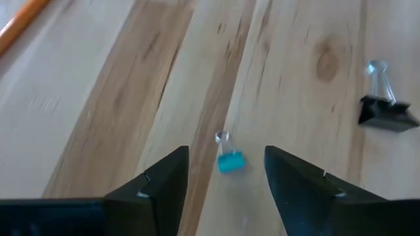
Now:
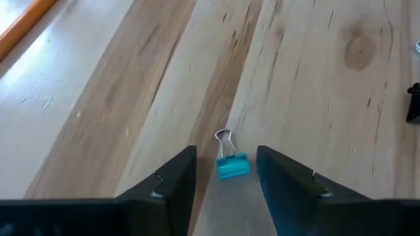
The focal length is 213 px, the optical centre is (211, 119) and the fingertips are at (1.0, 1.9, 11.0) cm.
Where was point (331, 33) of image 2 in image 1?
[306, 48]
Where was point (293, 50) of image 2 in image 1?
[277, 63]
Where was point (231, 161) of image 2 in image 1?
[230, 158]
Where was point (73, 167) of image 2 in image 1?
[87, 167]
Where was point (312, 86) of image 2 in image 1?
[292, 94]
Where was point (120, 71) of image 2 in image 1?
[125, 75]
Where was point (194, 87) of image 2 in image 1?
[195, 93]
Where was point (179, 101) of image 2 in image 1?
[182, 106]
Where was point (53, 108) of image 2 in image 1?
[61, 110]
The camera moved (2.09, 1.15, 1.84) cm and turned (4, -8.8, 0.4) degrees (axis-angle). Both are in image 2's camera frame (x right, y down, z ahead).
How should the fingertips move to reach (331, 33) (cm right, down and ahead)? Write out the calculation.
In image 1: (306, 48)
Lens distortion: small
With the camera's turn undone = (306, 48) rotated by (-4, 8.8, -0.4) degrees = (345, 58)
Shift in y = 58 - 33 = 25 px
Pixels from centre = 58 - 119 = -61 px
Depth = (focal length * move down - pixels from centre * move ahead) / shift = (213 * 1.15 - (-61) * 1.84) / 25 = (244.95 - (-112.24)) / 25 = 357.19 / 25 = 14.3 cm
Right of the camera = (x - centre x) * depth / focal length = (331 - 211) * 14.3 / 213 = 8.1 cm
Down from the camera = (y - centre y) * depth / focal length = (33 - 119) * 14.3 / 213 = -5.8 cm
From the fingertips = (right, down, depth) - fingertips = (8.1, -5.8, 14.3) - (1.0, 1.9, 11.0) = (7.1, -7.7, 3.3) cm
Between the fingers? no
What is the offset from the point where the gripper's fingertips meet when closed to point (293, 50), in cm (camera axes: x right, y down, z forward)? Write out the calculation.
In image 1: (277, 63)
Lens distortion: small
With the camera's turn undone = (277, 63) rotated by (-4, 8.8, -0.4) degrees = (313, 75)
Shift in y = 75 - 50 = 25 px
Pixels from centre = 75 - 119 = -44 px
Depth = (focal length * move down - pixels from centre * move ahead) / shift = (213 * 1.15 - (-44) * 1.84) / 25 = (244.95 - (-80.96)) / 25 = 325.91 / 25 = 13.0 cm
Right of the camera = (x - centre x) * depth / focal length = (293 - 211) * 13.0 / 213 = 5.0 cm
Down from the camera = (y - centre y) * depth / focal length = (50 - 119) * 13.0 / 213 = -4.2 cm
From the fingertips = (right, down, depth) - fingertips = (5.0, -4.2, 13.0) - (1.0, 1.9, 11.0) = (4.0, -6.1, 2.0) cm
Between the fingers? no
